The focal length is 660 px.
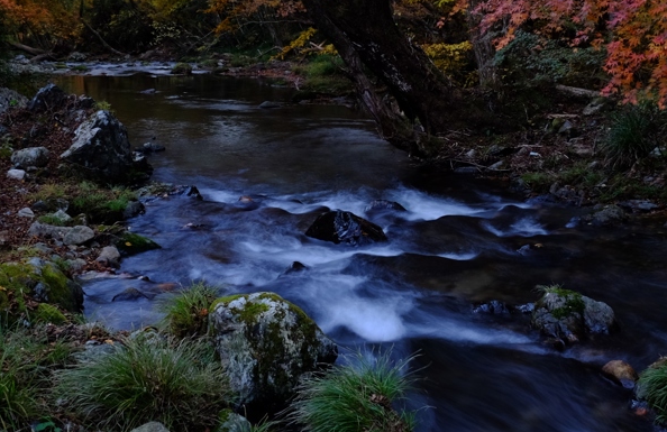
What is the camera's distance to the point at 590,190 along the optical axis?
953 cm

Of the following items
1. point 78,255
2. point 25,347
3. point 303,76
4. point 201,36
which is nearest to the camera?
point 25,347

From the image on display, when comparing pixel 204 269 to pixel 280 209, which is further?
pixel 280 209

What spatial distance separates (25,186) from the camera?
30.0ft

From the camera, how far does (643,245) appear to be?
26.1ft

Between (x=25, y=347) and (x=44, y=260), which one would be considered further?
(x=44, y=260)

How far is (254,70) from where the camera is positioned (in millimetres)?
26989

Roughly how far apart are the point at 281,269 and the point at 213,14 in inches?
1133

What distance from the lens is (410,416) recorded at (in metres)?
4.19

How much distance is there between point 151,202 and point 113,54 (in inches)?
1164

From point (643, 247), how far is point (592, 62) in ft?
16.7

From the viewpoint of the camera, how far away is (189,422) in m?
4.16

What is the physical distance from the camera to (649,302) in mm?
6679

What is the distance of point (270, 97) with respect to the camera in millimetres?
20669

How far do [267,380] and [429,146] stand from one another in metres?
7.46

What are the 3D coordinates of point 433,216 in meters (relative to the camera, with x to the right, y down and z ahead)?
(1.48, -0.01, 9.64)

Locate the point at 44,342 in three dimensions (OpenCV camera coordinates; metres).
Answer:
(-2.03, 0.88, 4.73)

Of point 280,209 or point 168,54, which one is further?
point 168,54

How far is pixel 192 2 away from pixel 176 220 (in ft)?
85.1

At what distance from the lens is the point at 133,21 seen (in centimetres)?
3629

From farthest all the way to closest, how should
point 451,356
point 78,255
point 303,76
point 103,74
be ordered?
1. point 103,74
2. point 303,76
3. point 78,255
4. point 451,356

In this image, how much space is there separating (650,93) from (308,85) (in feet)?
41.5

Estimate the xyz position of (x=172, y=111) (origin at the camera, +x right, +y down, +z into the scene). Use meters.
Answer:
(-4.53, -2.96, 18.36)
